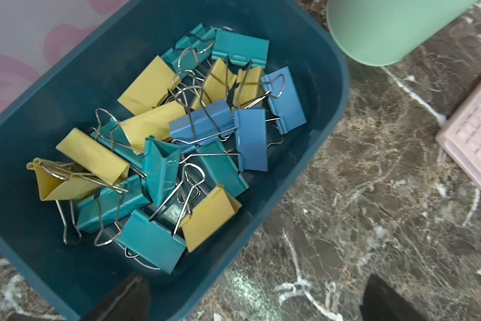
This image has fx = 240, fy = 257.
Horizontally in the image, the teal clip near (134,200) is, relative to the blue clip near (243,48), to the left.
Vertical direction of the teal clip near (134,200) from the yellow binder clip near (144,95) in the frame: down
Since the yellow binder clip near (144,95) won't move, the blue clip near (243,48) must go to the left in the image to meet it.
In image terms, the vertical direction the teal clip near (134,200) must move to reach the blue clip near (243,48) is up.
